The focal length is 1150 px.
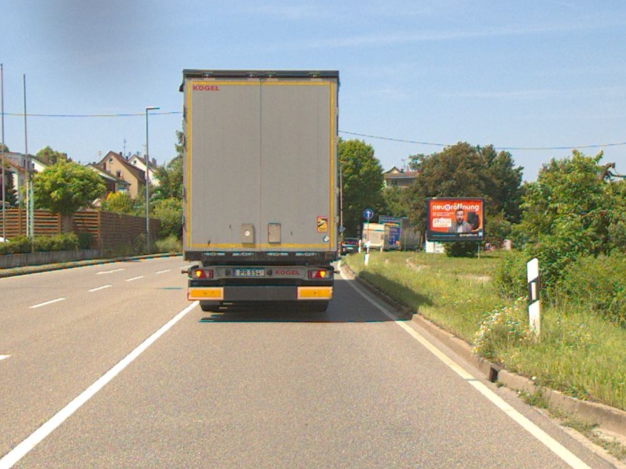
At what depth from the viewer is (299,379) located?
39.1ft

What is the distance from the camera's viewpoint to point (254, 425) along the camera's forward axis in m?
9.13

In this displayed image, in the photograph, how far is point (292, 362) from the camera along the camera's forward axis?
1342 centimetres

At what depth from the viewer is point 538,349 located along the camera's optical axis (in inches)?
462

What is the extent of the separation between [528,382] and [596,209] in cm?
1807

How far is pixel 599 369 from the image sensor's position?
10.3 meters

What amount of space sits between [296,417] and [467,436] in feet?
5.28

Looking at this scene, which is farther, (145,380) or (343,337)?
(343,337)

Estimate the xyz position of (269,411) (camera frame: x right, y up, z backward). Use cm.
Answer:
(-38, -143, -976)

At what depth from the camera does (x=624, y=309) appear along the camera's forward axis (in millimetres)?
18921

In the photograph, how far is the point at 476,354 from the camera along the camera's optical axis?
1324 centimetres

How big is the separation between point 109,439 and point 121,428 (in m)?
0.53

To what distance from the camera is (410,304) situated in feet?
68.8

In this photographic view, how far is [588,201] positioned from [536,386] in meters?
18.5

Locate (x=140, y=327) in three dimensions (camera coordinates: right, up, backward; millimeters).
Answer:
(-2663, -1370, -17665)

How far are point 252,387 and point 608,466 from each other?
433 cm

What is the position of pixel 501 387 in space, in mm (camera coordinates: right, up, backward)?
(1874, -1446, -11404)

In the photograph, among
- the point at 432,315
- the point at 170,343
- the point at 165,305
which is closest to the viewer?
the point at 170,343

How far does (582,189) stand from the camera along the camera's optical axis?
95.1 ft

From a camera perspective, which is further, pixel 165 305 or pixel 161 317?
pixel 165 305

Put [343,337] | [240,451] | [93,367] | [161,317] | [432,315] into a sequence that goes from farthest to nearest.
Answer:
[161,317] > [432,315] > [343,337] > [93,367] > [240,451]

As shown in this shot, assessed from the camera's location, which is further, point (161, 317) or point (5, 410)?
point (161, 317)

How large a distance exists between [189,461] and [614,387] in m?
3.88
